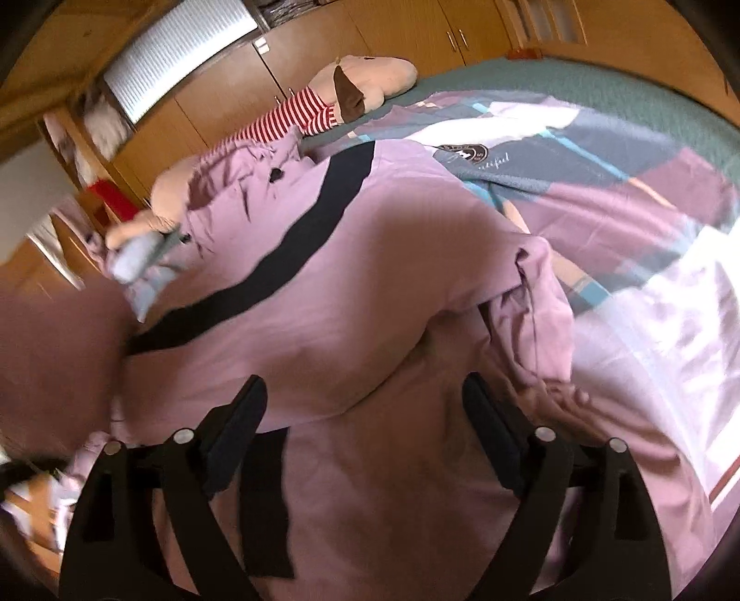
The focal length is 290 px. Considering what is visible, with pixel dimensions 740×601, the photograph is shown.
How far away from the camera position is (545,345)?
107 mm

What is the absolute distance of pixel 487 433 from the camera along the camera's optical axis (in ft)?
0.266

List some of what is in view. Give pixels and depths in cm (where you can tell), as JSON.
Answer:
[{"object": "green blanket", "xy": [601, 88]}, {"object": "red striped shirt", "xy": [284, 119], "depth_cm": 74.5}, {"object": "patchwork cover", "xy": [623, 184]}]

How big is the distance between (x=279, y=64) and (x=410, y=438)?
4.003ft

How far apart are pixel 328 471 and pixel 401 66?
3.294 feet

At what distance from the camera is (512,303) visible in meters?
0.122

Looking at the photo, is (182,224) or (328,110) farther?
(328,110)

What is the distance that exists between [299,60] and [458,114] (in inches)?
32.39

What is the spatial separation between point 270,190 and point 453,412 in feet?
1.092

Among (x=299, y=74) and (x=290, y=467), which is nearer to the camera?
(x=290, y=467)

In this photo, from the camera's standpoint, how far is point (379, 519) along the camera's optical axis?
97mm

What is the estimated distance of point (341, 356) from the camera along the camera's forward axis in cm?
15.1

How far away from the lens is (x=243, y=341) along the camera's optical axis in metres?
0.184

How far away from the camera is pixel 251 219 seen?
336 mm

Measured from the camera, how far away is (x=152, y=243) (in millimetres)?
759

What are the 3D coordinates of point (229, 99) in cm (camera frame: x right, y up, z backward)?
(-53.8, 79.6, -81.6)

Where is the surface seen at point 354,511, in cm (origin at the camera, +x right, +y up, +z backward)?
(-0.5, -9.3, -10.1)

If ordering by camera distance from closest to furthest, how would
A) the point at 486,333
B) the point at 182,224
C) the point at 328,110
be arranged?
the point at 486,333 < the point at 182,224 < the point at 328,110
